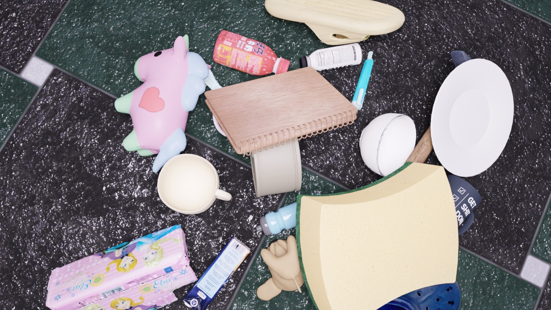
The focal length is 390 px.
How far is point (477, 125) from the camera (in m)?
0.700
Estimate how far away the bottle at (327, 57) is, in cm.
75.3
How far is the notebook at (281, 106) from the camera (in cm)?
65.5
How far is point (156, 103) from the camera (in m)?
0.625
